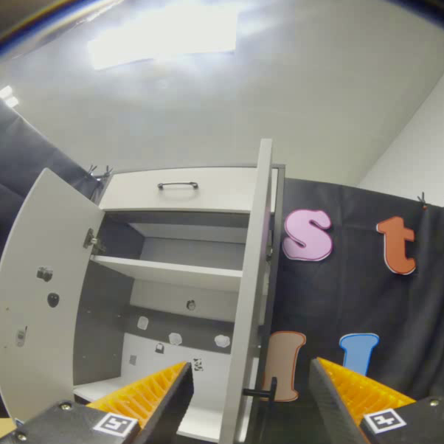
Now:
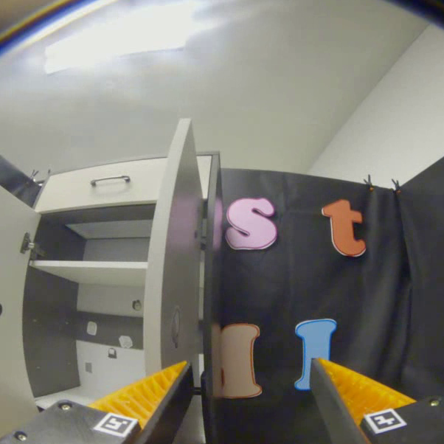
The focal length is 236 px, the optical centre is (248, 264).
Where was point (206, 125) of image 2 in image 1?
[262, 132]
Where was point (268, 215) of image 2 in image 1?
[325, 228]
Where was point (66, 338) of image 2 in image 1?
[115, 330]
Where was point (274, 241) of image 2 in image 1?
[329, 254]
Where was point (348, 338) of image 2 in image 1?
[388, 353]
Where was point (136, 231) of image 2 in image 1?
[196, 234]
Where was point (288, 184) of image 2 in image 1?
[344, 197]
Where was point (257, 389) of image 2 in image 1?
[293, 394]
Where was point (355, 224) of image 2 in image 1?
[407, 242]
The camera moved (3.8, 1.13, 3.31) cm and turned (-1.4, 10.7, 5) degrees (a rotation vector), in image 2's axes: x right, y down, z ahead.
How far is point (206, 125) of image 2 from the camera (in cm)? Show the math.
In image 1: (262, 132)
Lens distortion: too large to triangulate
Estimated depth ≈ 168.1 cm
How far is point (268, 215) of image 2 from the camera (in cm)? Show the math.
In image 1: (325, 228)
Lens distortion: too large to triangulate
Estimated depth ≈ 85.3 cm
